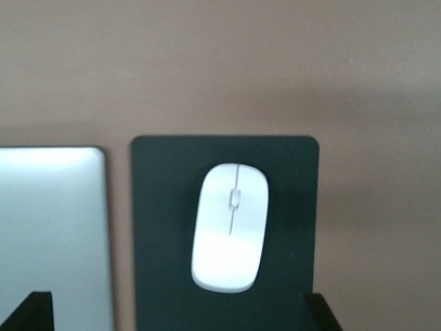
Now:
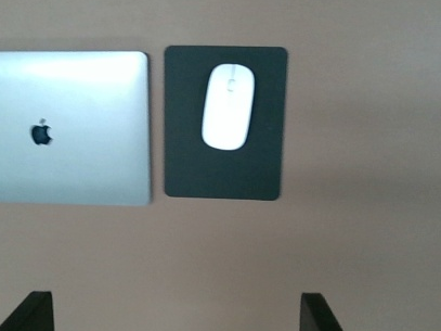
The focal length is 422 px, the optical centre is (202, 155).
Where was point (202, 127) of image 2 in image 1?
[191, 259]
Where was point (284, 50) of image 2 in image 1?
[312, 140]
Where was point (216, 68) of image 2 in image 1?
[210, 171]
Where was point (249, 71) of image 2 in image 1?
[261, 174]
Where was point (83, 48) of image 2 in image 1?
[6, 141]
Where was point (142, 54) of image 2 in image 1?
[96, 151]
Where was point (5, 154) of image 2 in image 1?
out of view
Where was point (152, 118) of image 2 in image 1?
[114, 244]
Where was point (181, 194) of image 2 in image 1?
out of view
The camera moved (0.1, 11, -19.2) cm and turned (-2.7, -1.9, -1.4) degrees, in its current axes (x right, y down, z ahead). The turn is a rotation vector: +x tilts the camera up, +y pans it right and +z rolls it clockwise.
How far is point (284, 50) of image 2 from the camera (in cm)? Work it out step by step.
Same point in image 1: (312, 140)
Lens distortion: small
Corrected for the turn = (312, 140) rotated by (2.7, 1.9, 1.4) degrees = (328, 123)
Shift in y = 123 - 50 = 73 px
Pixels from centre = 123 - 155 = -32 px
Depth = (focal length × move down - pixels from centre × move ahead) / shift = (422 × 11 - (-32) × (-19.2)) / 73 = (4642 - 614.4) / 73 = 4027.6 / 73 = 55.2 cm
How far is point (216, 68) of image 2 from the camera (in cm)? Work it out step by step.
Same point in image 1: (210, 171)
Lens distortion: small
Corrected for the turn = (210, 171) rotated by (2.7, 1.9, 1.4) degrees = (224, 151)
Shift in y = 151 - 68 = 83 px
Pixels from centre = 151 - 155 = -4 px
Depth = (focal length × move down - pixels from centre × move ahead) / shift = (422 × 11 - (-4) × (-19.2)) / 83 = (4642 - 76.8) / 83 = 4565.2 / 83 = 55.0 cm
